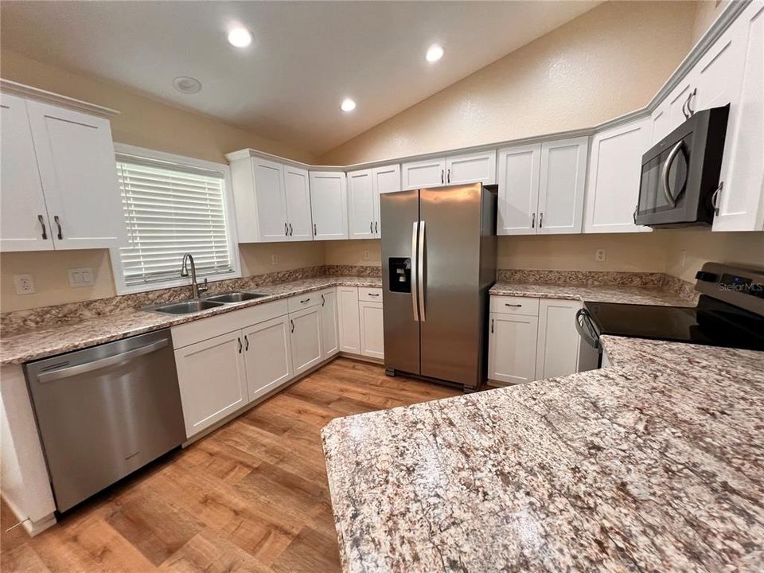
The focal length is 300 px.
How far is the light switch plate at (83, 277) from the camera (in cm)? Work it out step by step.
Edges: (69, 277), (95, 277)
Real span ≈ 17.3 cm
Apparent span = 95 - 69 = 26 px
Distance from the camera = focal length × real span / apparent span = 300 × 17.3 / 26 = 199.6 cm
